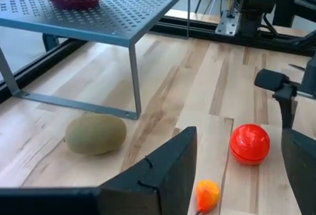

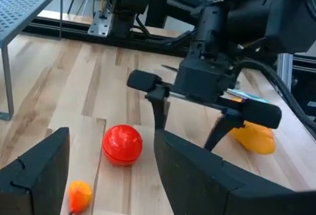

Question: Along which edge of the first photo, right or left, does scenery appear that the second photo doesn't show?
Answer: Left

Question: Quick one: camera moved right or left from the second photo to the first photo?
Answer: Left

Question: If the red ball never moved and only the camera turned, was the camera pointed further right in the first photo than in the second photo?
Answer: No

